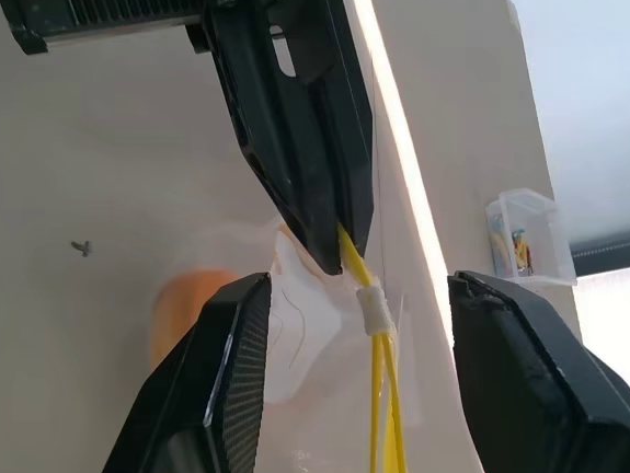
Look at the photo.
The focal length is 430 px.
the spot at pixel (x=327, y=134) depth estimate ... 112 mm
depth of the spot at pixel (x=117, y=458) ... 57 mm
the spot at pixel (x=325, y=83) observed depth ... 112 mm
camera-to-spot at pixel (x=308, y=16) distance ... 114 mm
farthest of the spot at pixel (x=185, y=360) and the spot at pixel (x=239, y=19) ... the spot at pixel (x=239, y=19)
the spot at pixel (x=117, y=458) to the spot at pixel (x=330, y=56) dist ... 99 mm
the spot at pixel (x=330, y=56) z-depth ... 112 mm
